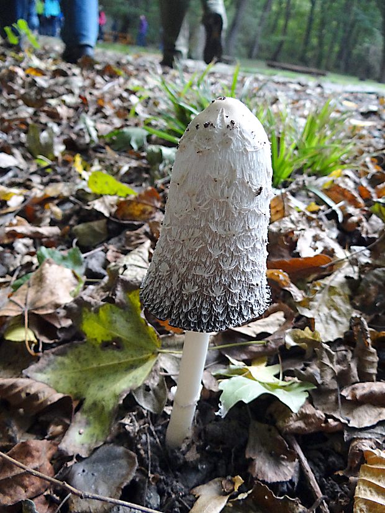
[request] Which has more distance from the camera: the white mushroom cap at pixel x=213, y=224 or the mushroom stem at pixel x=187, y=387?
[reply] mushroom stem
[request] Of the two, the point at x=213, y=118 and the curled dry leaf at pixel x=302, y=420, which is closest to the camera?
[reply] point at x=213, y=118
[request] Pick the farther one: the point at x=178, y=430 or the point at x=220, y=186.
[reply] point at x=178, y=430
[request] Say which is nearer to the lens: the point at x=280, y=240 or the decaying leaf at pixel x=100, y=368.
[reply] decaying leaf at pixel x=100, y=368
